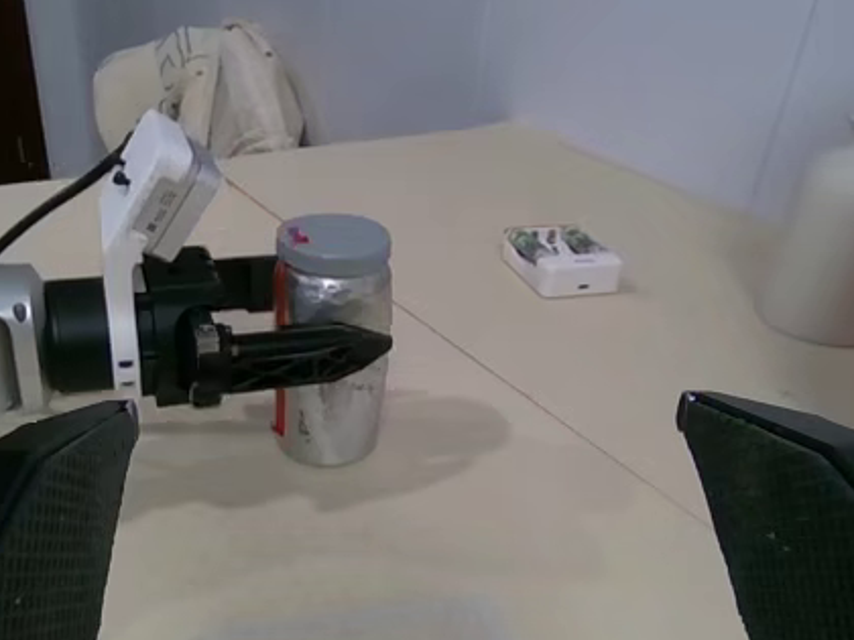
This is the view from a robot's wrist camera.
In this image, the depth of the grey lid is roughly thirty-four centimetres.
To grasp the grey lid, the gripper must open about five centimetres.
